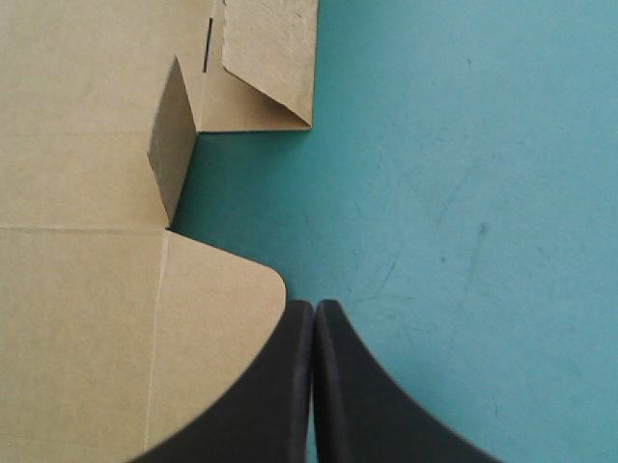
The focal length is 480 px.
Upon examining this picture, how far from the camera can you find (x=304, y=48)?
42.5 centimetres

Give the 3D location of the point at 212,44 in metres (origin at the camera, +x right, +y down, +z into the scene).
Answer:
(-0.090, -0.157, 0.457)

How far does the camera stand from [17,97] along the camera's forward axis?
0.478 metres

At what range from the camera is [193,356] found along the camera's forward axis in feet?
1.193

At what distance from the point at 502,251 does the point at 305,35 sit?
0.250 meters

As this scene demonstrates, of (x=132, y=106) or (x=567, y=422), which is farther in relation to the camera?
(x=132, y=106)

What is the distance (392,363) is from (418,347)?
21 mm

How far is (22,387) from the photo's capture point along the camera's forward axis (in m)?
0.373

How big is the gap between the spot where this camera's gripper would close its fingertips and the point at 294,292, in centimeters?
24.6

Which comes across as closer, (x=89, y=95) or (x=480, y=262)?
(x=480, y=262)

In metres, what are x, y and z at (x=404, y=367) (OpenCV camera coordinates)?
(0.067, 0.111, 0.335)

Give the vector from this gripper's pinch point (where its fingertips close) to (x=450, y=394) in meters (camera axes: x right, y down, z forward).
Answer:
(0.095, 0.093, 0.202)

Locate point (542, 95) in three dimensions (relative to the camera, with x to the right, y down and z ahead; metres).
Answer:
(0.186, -0.090, 0.381)

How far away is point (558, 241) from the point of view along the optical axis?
1.125ft

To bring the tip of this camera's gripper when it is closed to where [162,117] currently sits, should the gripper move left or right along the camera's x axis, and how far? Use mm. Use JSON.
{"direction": "left", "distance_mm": 104}

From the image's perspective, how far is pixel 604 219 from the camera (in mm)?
342

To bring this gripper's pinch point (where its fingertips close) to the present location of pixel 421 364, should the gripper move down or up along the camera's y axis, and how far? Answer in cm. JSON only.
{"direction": "down", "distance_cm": 7.6}

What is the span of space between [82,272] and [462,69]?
356 mm

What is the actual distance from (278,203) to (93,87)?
228mm

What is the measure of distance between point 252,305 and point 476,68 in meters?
0.267

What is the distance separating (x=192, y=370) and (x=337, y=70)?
27.6 cm

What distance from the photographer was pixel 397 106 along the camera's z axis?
1.316 feet

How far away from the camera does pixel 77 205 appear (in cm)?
42.4

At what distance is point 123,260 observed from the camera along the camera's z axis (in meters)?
0.394
